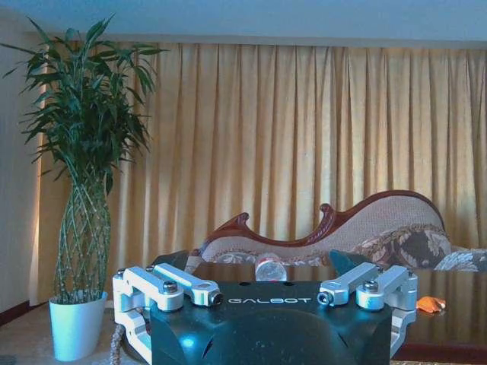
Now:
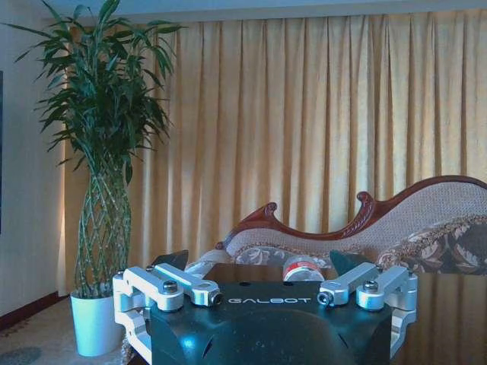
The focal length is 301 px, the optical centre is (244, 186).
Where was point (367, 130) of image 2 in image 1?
[329, 148]
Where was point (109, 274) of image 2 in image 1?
[89, 280]
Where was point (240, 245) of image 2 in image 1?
[215, 252]
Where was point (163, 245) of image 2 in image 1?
[140, 253]
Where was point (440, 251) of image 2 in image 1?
[388, 255]
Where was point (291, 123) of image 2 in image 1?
[262, 140]
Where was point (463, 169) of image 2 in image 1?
[411, 185]
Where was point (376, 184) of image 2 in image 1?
[337, 196]
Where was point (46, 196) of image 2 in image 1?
[21, 205]
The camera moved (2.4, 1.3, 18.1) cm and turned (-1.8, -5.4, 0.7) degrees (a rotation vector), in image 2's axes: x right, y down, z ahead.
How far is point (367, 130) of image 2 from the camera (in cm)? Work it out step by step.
In image 1: (329, 148)
Lens distortion: small
Corrected for the turn = (329, 148) rotated by (1.8, 5.4, -0.7) degrees = (360, 136)
Shift in x = 360 - 367 = -7 px, too small to triangulate
Estimated depth: about 230.0 cm
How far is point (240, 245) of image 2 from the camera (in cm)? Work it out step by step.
In image 1: (215, 252)
Lens distortion: small
Corrected for the turn = (215, 252) rotated by (1.8, 5.4, -0.7) degrees = (244, 242)
Shift in x = 244 - 240 = 4 px, too small to triangulate
Estimated depth: about 177.1 cm
